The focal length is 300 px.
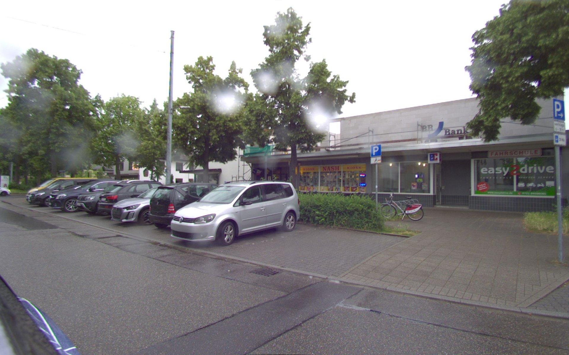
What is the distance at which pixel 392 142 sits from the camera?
1885 cm

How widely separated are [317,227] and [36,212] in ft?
53.3

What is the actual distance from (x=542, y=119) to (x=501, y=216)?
17.8ft

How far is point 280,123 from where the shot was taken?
1885 centimetres

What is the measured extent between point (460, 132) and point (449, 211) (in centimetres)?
455

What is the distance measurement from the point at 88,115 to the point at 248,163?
15.0 meters

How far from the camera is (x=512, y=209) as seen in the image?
15804mm

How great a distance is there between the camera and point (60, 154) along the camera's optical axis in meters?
28.7

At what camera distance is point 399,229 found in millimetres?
9732

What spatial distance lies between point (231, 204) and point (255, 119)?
10781 millimetres

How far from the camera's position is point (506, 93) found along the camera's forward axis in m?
10.0

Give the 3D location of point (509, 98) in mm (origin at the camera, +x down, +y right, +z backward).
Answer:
(-2517, 7672, -9869)

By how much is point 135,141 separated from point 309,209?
81.7ft

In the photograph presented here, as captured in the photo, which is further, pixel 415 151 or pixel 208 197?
pixel 415 151

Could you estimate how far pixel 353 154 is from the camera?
20658 mm

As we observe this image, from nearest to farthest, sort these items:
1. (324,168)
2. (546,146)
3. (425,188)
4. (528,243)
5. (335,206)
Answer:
1. (528,243)
2. (335,206)
3. (546,146)
4. (425,188)
5. (324,168)

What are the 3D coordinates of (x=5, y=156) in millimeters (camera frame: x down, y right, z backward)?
(-2721, -37592, -40521)

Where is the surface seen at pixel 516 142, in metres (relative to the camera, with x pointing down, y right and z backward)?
(-1.67, 11.80, -14.74)

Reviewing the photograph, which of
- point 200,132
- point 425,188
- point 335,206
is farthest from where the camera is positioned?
point 200,132

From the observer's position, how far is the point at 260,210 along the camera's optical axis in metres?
8.51

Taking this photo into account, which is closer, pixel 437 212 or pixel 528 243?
pixel 528 243

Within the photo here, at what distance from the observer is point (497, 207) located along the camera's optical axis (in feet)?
53.3

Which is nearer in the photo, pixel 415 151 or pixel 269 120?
pixel 269 120
